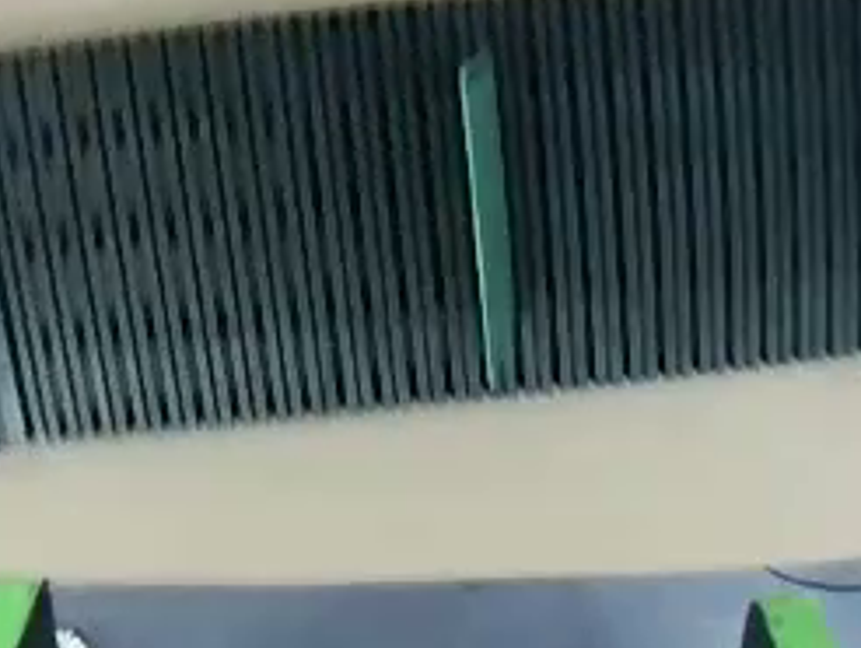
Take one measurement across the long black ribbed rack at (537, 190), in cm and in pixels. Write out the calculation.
Actual size ≈ 17.2 cm
Edges: (404, 6), (446, 399)
Apparent size = √((446 - 404)² + (399 - 6)²) = 395 px
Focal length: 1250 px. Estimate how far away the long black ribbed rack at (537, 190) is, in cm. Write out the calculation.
Distance = focal length × actual size / apparent size = 1250 × 17.2 / 395 = 54.4 cm
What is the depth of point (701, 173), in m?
0.52
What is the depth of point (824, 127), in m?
0.52
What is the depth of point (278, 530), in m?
0.58
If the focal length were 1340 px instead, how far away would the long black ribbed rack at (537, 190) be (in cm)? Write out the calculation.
Distance = focal length × actual size / apparent size = 1340 × 17.2 / 395 = 58.3 cm
